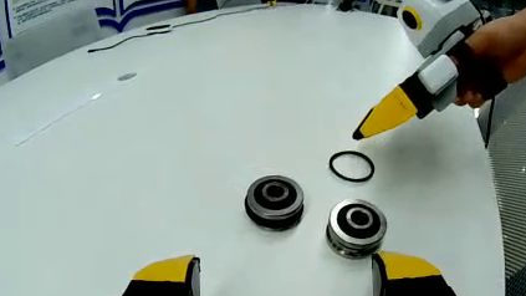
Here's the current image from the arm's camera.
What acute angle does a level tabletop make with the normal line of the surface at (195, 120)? 90°
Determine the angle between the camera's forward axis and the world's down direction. 54°
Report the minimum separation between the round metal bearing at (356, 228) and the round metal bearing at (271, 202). 2.0 centimeters
